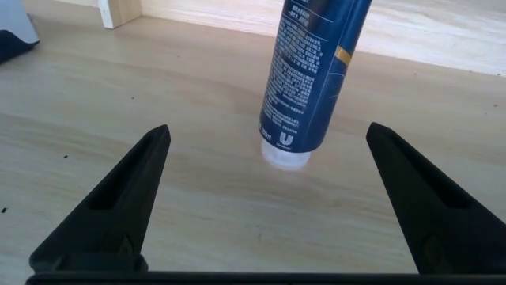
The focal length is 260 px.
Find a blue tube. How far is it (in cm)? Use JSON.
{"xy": [320, 23], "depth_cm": 14.5}
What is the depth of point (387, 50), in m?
0.445
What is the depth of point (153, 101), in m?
0.297
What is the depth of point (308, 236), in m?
0.189
